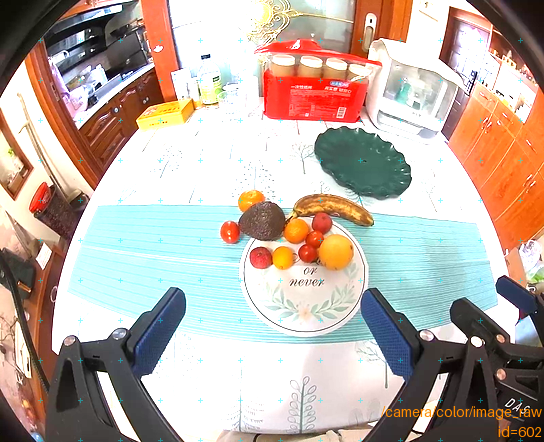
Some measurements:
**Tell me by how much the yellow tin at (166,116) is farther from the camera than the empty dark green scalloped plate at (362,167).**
By about 0.093 meters.

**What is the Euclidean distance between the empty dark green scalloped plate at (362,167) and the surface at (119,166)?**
About 0.648 meters.

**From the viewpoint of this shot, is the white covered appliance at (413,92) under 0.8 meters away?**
Yes.

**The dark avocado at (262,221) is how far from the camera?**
0.304 meters.

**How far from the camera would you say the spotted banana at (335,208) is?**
Around 0.344 meters.

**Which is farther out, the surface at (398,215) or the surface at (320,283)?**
The surface at (398,215), I'd say.

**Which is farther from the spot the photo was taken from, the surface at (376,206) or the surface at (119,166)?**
The surface at (119,166) is the farther one.

